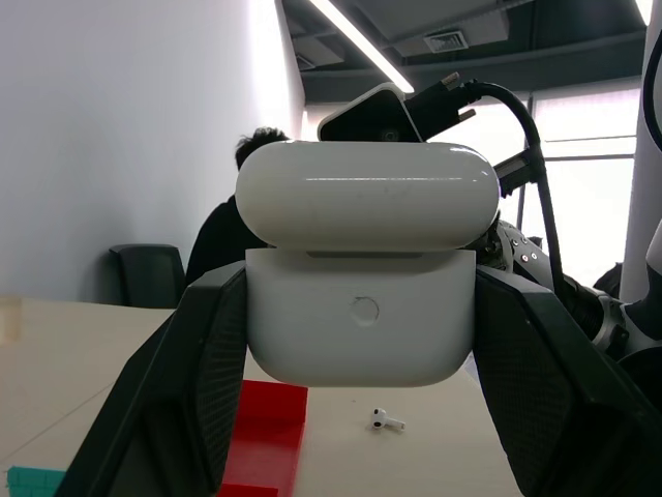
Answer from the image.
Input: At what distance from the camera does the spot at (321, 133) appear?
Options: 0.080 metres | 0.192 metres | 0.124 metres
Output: 0.192 metres
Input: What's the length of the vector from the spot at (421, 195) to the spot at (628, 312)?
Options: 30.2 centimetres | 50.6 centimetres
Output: 30.2 centimetres
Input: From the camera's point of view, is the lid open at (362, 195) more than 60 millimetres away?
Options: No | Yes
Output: Yes
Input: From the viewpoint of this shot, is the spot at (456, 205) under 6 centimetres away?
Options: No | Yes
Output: No
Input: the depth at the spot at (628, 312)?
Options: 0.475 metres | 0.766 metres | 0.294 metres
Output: 0.294 metres
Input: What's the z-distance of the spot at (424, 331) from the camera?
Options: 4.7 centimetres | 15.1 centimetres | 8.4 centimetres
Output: 8.4 centimetres
